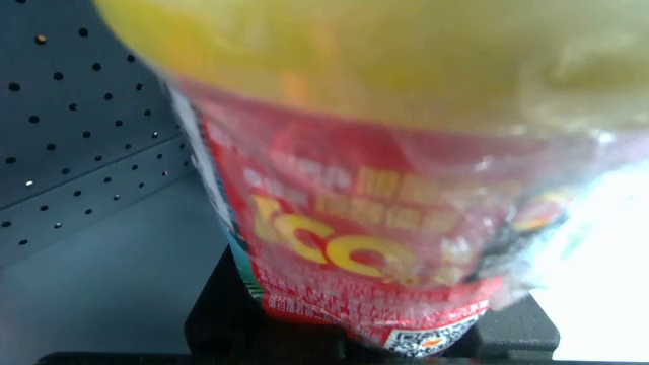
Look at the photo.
distance from camera to the point at (144, 173)? Answer: roughly 33 centimetres
distance from camera to the point at (92, 241)? Answer: roughly 32 centimetres
distance from camera to the point at (50, 226)? Answer: roughly 28 centimetres
